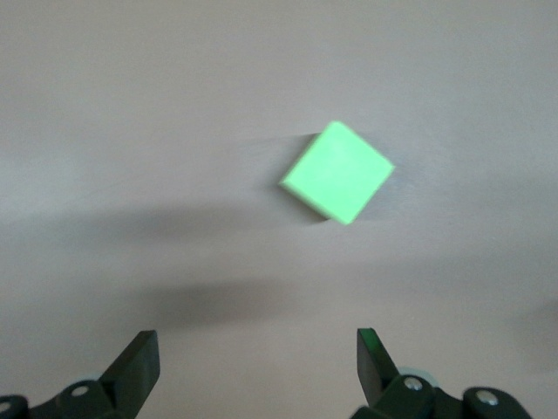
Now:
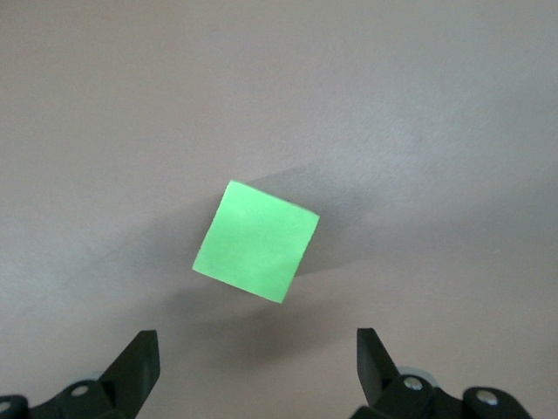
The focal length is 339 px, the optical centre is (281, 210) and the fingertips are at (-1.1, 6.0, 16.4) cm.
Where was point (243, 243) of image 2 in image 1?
[333, 170]
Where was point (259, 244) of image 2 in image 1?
[345, 175]
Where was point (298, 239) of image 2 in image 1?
[374, 179]
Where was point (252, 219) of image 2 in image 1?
[344, 154]
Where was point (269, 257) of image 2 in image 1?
[350, 187]
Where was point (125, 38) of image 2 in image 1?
out of view
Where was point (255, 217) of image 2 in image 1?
[347, 153]
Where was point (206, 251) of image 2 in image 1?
[303, 169]
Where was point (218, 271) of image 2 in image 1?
[308, 187]
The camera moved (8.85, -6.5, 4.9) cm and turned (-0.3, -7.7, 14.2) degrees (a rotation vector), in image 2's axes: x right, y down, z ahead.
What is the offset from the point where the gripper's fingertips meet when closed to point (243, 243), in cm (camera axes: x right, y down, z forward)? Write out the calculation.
Match in image 1: (333, 170)
Lens distortion: small
With the camera's turn undone = (333, 170) rotated by (0.3, 7.7, -14.2) degrees = (368, 149)
Parallax in x = 368 - 243 = 125 px
Pixels from centre = 368 - 281 = 87 px
Depth = (focal length * move right - pixels from centre * move ahead) / parallax = (339 * 8.85 - 87 * 4.9) / 125 = (3000.15 - 426.3) / 125 = 2573.85 / 125 = 20.6 cm
Right of the camera = (x - centre x) * depth / focal length = (243 - 281) * 20.6 / 339 = -2.3 cm
Down from the camera = (y - centre y) * depth / focal length = (243 - 210) * 20.6 / 339 = 2.0 cm
From the fingertips = (right, down, depth) - fingertips = (-2.3, 2.0, 20.6) - (-1.1, 6.0, 16.4) = (-1.2, -4.0, 4.2) cm
Would closing now pinch that exact spot? no
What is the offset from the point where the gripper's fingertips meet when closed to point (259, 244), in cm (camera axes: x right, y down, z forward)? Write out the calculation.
Match in image 1: (345, 175)
Lens distortion: small
With the camera's turn undone = (345, 175) rotated by (0.3, 7.7, -14.2) degrees = (382, 151)
Parallax in x = 382 - 259 = 123 px
Pixels from centre = 382 - 281 = 101 px
Depth = (focal length * move right - pixels from centre * move ahead) / parallax = (339 * 8.85 - 101 * 4.9) / 123 = (3000.15 - 494.9) / 123 = 2505.25 / 123 = 20.4 cm
Right of the camera = (x - centre x) * depth / focal length = (259 - 281) * 20.4 / 339 = -1.3 cm
Down from the camera = (y - centre y) * depth / focal length = (244 - 210) * 20.4 / 339 = 2.0 cm
From the fingertips = (right, down, depth) - fingertips = (-1.3, 2.0, 20.4) - (-1.1, 6.0, 16.4) = (-0.2, -4.0, 4.0) cm
Would closing now pinch that exact spot? no
